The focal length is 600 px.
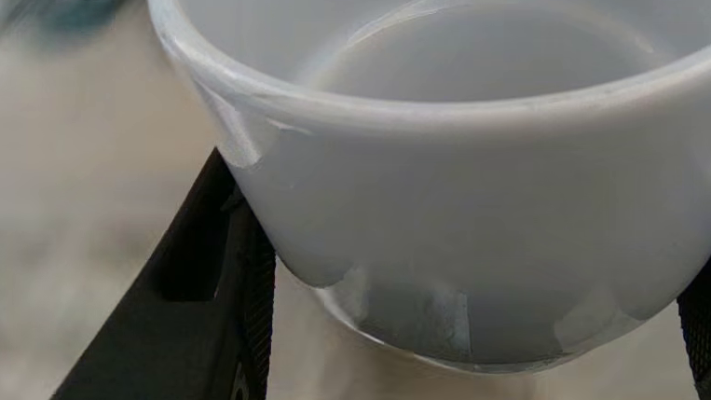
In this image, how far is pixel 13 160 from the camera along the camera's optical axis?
2.041 feet

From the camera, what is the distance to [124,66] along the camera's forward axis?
27.64 inches

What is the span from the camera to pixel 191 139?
0.575m

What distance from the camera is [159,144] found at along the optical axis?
58.0cm

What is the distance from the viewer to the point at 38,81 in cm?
72.6

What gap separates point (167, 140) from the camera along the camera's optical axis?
1.909ft

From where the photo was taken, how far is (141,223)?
60.3 centimetres

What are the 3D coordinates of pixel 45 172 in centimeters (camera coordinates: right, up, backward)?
(-29.3, 2.8, -59.8)

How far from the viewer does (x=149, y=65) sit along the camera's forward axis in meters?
0.690

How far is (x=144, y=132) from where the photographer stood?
60.1 cm
